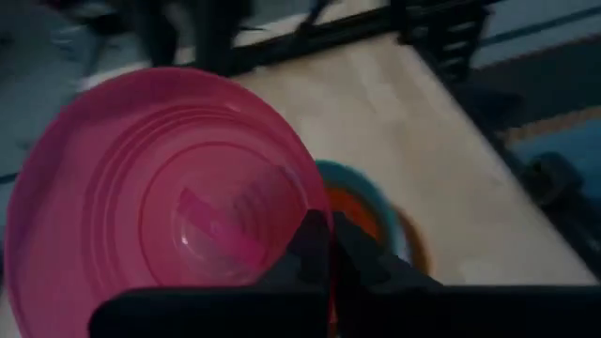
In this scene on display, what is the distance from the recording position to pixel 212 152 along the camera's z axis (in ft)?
0.45

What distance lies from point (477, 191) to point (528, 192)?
0.06 m

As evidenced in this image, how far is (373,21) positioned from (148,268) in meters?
0.67

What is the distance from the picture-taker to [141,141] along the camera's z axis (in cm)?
13.5

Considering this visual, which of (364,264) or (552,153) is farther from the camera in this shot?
(552,153)

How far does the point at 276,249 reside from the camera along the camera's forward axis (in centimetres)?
13.3

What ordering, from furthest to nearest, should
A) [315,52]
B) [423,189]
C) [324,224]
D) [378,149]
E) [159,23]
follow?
1. [315,52]
2. [378,149]
3. [423,189]
4. [159,23]
5. [324,224]

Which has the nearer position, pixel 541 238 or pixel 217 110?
pixel 217 110

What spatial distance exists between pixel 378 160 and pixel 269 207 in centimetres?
33.8

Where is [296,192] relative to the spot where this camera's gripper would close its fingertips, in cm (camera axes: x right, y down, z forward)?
(-1.3, -1.0, 2.0)

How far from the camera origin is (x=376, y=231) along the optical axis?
0.754 ft

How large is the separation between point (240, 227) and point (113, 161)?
64mm

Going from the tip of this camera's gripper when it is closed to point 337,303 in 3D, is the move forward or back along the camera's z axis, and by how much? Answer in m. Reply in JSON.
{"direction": "back", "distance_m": 0.020}

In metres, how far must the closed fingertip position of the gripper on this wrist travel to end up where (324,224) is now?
0.02

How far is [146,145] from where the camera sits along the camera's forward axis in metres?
0.14

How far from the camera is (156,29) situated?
0.20 metres

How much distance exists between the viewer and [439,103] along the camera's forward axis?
1.616 feet

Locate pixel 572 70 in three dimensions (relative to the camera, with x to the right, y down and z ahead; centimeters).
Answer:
(107.5, -40.3, 120.0)

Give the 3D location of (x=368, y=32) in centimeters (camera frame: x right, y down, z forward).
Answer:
(13.9, -29.5, 64.0)

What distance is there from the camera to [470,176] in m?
0.40

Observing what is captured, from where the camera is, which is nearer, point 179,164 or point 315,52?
point 179,164

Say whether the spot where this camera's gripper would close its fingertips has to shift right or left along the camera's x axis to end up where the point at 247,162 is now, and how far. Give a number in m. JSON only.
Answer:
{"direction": "left", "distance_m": 0.035}

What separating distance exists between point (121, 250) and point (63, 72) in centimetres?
275.1

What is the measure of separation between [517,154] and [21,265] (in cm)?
49.9

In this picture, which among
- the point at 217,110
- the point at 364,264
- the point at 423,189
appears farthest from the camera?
the point at 423,189

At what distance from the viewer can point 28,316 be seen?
0.379ft

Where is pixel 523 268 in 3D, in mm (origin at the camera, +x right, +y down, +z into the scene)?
(238, 104, 325)
